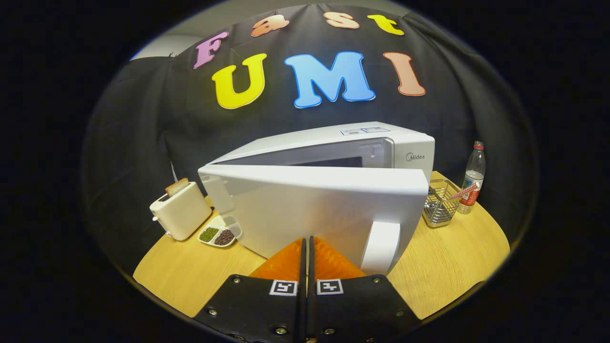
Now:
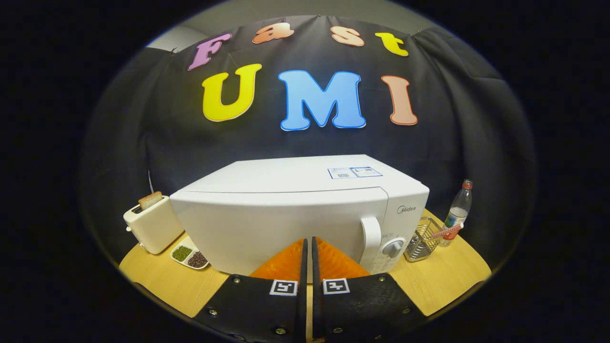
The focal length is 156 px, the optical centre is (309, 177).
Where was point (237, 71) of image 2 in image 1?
[244, 62]
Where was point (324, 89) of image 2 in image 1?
[330, 69]
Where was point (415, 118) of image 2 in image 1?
[423, 89]
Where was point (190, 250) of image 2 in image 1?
[217, 230]
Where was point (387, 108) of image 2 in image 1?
[393, 81]
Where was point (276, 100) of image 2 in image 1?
[286, 83]
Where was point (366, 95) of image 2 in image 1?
[371, 70]
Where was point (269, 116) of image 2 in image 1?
[282, 97]
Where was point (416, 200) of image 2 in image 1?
[423, 148]
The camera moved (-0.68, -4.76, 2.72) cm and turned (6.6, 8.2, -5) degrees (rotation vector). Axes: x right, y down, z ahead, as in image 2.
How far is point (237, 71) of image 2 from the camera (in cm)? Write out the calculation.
Same point in image 1: (244, 62)
Lens distortion: too large to triangulate
Estimated depth ≈ 49.1 cm
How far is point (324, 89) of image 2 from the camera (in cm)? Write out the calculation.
Same point in image 1: (330, 69)
Lens distortion: too large to triangulate
Estimated depth ≈ 54.2 cm
